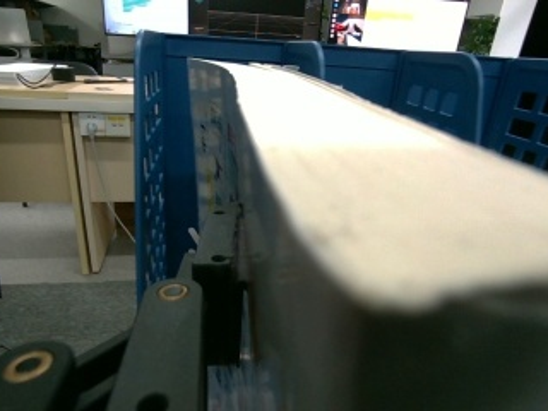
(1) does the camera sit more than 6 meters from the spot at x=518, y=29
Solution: No.
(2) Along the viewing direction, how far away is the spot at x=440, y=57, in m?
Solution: 0.219 meters.
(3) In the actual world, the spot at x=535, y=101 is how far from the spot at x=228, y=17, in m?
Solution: 1.594 meters.
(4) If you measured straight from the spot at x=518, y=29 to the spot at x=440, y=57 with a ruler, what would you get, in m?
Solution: 2.687 meters.
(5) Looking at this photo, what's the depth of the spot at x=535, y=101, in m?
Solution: 0.261 meters.
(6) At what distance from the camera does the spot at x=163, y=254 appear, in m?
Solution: 0.263 meters.
